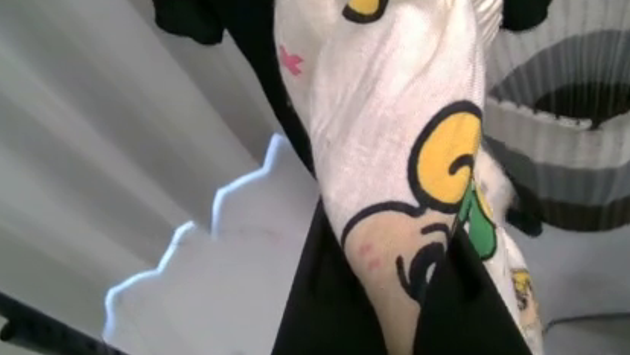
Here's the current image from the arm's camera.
What depth would a depth sensor at the camera report for the point at 227,5?
Answer: 683 mm.
What's the spatial distance between the point at 227,5 and the point at 46,250?
Answer: 883 mm.
Does the gap between the lens and the point at 98,186 exceed 900 mm? Yes or no?
Answer: Yes.
